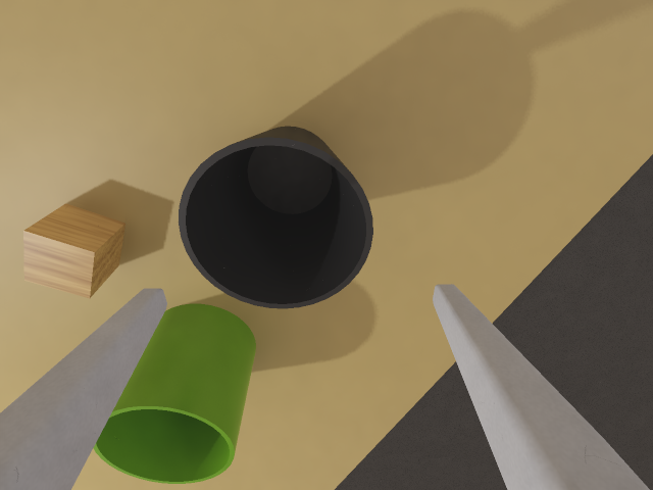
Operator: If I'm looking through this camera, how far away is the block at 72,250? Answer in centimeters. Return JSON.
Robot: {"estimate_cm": 20.1}
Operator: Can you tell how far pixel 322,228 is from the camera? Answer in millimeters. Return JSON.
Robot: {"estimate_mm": 205}
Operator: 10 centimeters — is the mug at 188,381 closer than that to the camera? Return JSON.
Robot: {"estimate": false}
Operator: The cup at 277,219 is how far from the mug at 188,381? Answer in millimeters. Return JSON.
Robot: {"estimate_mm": 115}
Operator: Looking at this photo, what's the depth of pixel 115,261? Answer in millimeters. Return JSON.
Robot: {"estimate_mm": 242}
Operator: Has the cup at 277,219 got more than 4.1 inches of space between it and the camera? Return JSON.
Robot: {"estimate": true}
